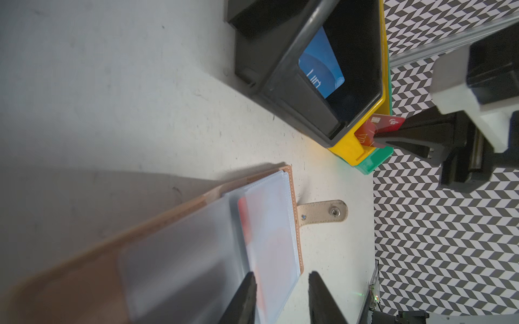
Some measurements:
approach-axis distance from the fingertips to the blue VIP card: 4 inches
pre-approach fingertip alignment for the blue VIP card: 1 inch to the right; 4 inches up
